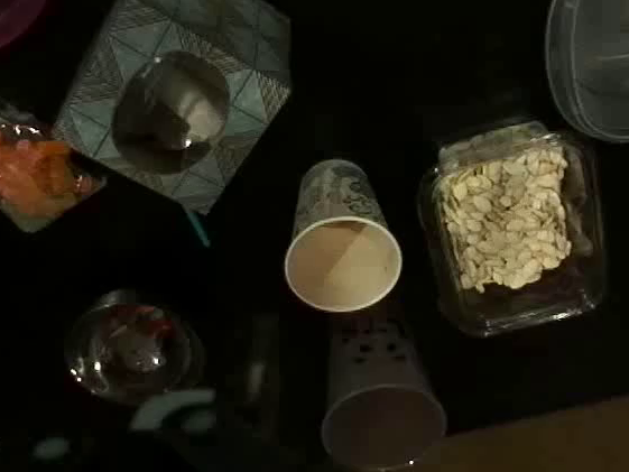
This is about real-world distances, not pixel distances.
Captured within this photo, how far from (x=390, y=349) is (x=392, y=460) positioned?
8.9cm

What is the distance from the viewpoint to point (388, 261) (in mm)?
627

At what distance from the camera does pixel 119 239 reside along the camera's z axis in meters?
0.73

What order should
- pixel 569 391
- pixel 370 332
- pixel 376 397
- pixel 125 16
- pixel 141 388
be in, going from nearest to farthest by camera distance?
1. pixel 125 16
2. pixel 376 397
3. pixel 370 332
4. pixel 141 388
5. pixel 569 391

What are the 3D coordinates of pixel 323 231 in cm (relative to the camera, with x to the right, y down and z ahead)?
(0.7, -0.3, 62.7)

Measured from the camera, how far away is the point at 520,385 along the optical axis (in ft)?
2.81

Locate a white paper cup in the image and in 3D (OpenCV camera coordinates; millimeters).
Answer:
(342, 264), at (22, 22, 640)

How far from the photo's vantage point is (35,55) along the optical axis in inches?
24.93

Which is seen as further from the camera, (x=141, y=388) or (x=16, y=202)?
(x=141, y=388)

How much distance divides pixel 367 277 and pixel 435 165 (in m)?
0.13

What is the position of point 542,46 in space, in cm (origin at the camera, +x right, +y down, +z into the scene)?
(18.0, -15.0, 65.0)

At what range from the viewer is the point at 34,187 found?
0.68 metres

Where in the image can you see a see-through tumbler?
[384,415]

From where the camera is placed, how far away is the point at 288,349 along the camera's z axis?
0.81m

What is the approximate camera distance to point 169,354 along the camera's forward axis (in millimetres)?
751

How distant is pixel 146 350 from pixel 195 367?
4.7 centimetres

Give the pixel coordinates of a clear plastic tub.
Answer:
(530,316)

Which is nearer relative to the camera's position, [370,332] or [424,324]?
[370,332]

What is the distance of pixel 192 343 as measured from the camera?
74.4cm

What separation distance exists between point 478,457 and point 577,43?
1.600 ft
